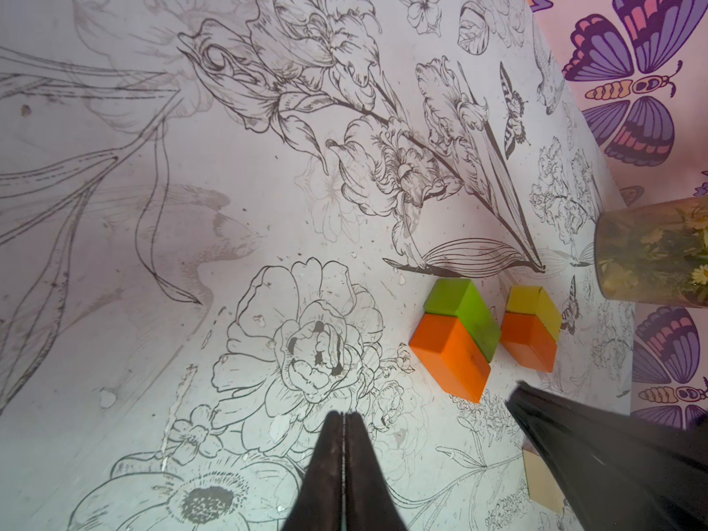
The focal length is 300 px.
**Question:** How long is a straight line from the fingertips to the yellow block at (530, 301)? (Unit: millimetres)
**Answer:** Approximately 270 millimetres.

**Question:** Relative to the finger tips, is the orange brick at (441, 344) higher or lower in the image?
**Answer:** Higher.

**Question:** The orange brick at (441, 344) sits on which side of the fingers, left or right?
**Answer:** Right.

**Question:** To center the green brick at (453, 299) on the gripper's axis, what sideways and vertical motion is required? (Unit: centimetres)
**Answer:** Right: 7.8 centimetres, down: 3.5 centimetres.

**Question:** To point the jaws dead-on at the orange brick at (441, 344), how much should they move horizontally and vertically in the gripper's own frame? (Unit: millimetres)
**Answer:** Right: 65 millimetres, down: 52 millimetres.

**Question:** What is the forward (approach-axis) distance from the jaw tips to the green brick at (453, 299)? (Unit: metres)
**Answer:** Approximately 0.121 metres.

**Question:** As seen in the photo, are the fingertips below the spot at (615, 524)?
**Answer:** No.

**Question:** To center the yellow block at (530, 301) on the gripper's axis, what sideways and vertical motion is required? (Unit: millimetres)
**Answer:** Right: 182 millimetres, down: 79 millimetres.

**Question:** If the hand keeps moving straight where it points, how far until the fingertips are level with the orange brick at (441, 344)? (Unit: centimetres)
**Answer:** Approximately 9.5 centimetres.

